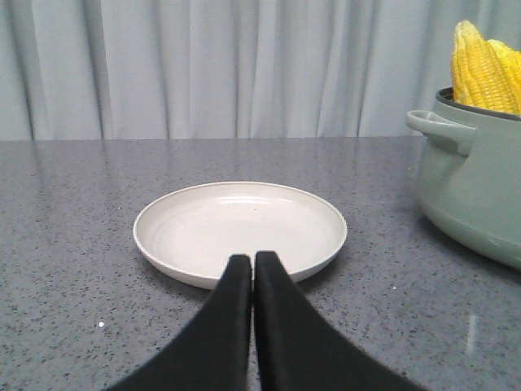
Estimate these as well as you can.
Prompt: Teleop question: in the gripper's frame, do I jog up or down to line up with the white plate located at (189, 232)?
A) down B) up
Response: A)

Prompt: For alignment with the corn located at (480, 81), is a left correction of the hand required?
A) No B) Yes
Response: A)

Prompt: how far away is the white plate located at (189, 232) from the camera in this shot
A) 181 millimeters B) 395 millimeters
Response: B)

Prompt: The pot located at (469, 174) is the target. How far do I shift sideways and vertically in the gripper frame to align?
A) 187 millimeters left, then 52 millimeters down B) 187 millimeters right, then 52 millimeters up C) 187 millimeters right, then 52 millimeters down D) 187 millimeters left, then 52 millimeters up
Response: C)

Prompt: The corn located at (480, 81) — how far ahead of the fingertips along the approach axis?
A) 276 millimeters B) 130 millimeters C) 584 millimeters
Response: A)

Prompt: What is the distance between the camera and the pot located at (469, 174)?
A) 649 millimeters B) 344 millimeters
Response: B)

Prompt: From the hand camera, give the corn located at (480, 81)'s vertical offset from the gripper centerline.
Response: 17 millimeters up

